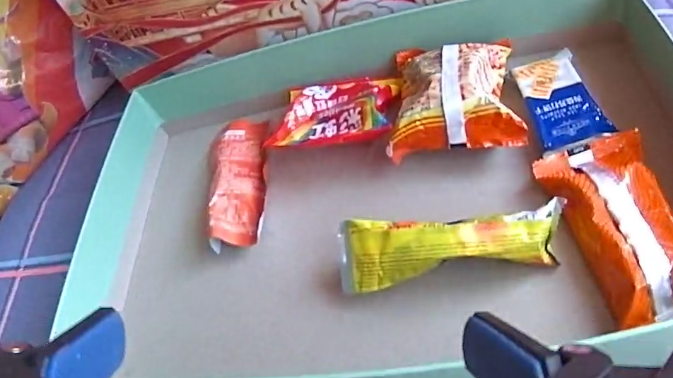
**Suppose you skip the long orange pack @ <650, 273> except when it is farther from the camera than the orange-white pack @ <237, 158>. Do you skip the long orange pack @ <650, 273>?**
Yes

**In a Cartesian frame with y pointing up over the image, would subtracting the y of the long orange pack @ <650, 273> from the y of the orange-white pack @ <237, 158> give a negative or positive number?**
Positive

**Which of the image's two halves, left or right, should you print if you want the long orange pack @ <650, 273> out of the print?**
Left

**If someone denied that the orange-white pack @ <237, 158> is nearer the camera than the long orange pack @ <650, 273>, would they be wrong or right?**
Right

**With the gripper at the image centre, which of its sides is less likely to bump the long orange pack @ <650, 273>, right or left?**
Left

